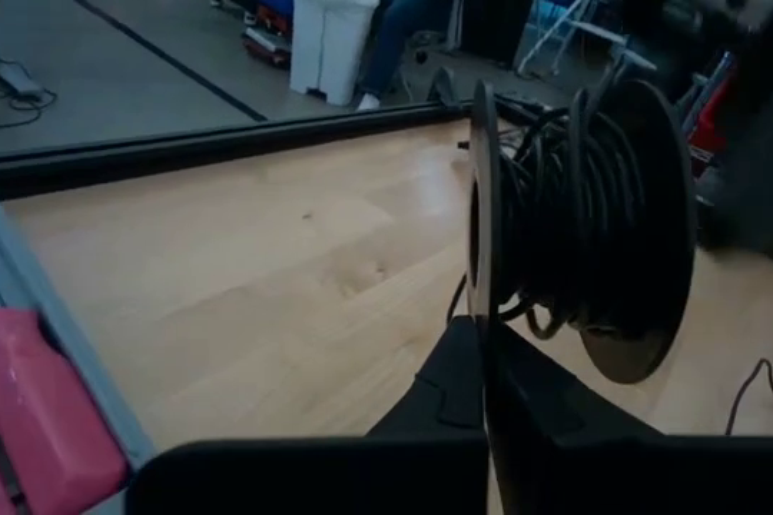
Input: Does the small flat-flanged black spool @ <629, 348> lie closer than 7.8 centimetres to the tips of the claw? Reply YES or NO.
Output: YES
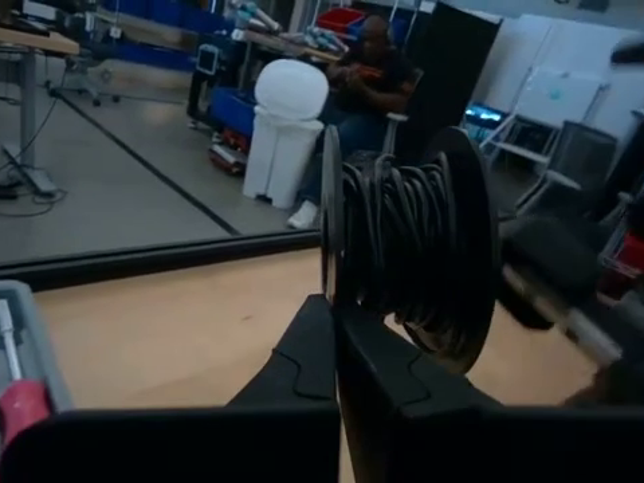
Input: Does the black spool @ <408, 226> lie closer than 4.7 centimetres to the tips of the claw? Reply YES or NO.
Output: YES
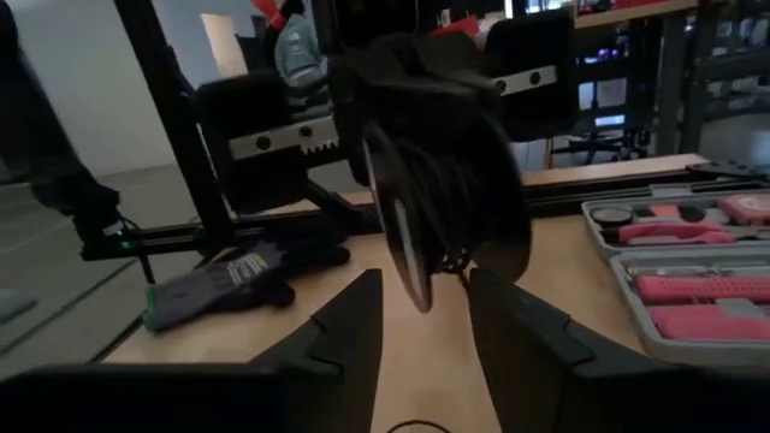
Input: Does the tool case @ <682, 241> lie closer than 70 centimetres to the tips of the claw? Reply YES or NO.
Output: YES
